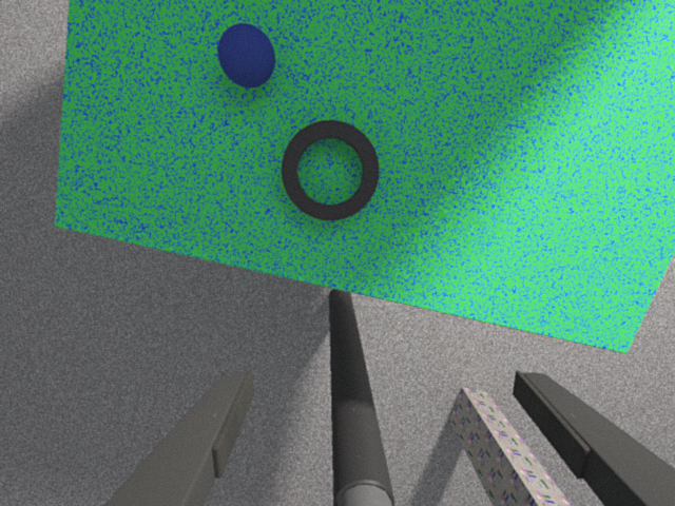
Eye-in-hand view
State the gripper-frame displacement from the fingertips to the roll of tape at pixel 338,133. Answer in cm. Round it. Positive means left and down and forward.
(2, -10, 29)

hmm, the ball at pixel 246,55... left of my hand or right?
left

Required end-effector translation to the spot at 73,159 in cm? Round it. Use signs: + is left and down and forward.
(32, -8, 30)

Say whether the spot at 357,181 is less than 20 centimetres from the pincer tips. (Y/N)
N

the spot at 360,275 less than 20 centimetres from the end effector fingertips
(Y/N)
N

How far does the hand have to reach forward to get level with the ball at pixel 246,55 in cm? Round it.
26

